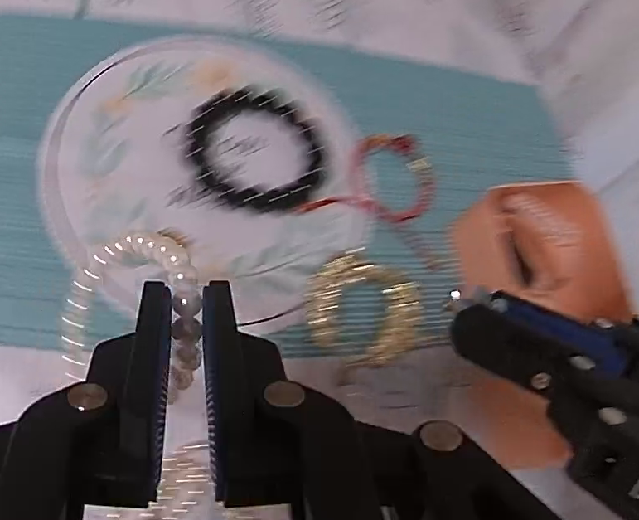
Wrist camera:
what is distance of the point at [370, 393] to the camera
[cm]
28.6 cm

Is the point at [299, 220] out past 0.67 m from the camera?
nope

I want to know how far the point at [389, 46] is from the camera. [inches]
15.7 in

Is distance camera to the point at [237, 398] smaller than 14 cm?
yep

